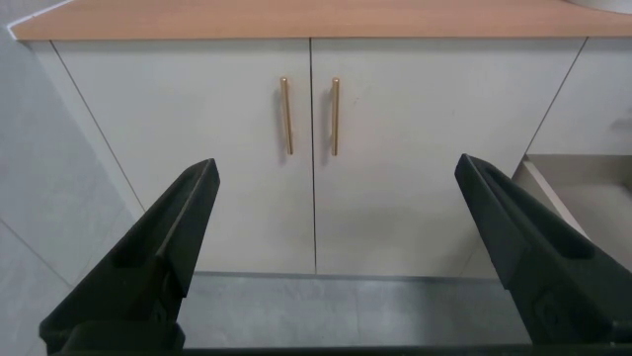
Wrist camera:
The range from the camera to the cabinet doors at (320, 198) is 63.9 cm.
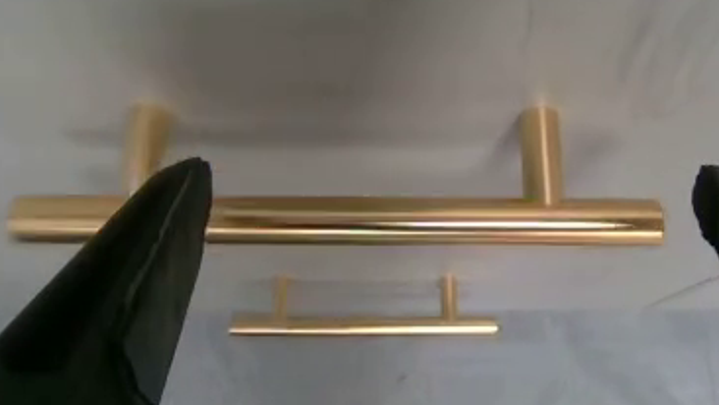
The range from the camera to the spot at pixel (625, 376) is 46.9 cm.
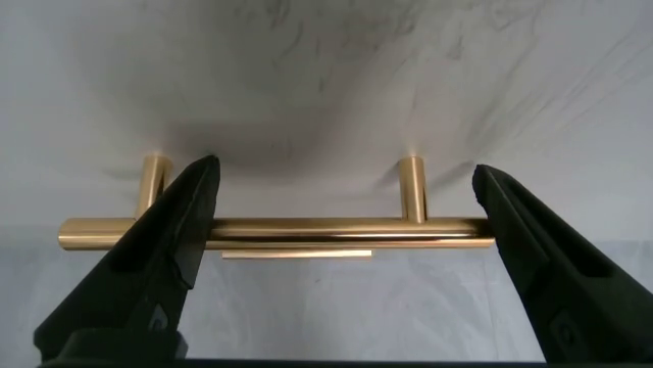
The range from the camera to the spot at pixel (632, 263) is 46.4 cm.
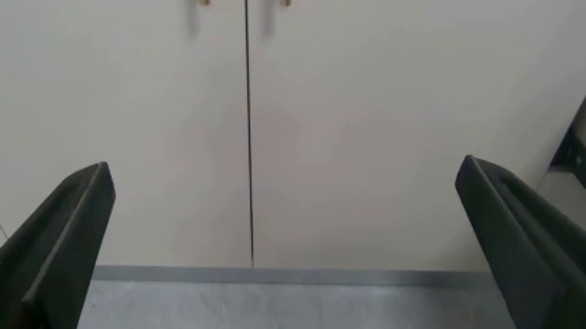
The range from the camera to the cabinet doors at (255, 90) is 51.2 cm.
